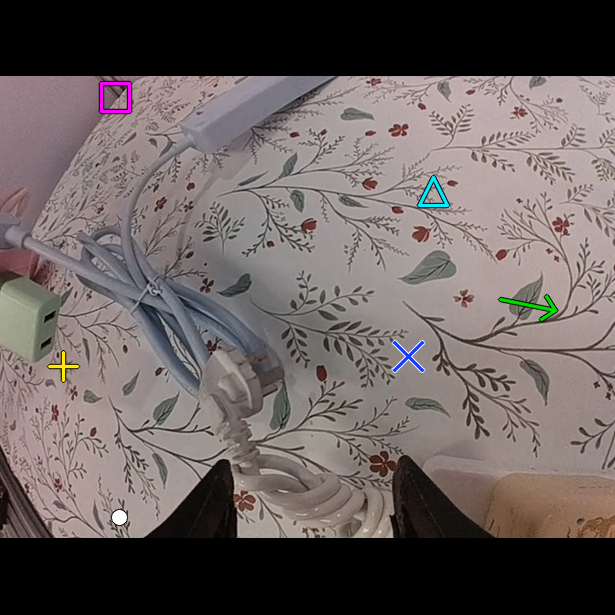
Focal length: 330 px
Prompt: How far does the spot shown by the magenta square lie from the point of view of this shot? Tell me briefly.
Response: Looks like 556 millimetres.

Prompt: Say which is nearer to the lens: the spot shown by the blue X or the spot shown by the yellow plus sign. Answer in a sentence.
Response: It's the spot shown by the blue X.

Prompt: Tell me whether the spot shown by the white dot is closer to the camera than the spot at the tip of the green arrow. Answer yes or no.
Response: No.

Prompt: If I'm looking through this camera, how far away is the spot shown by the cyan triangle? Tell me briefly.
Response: Maybe 201 millimetres.

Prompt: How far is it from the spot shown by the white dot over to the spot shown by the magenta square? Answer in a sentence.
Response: It comes to 794 millimetres.

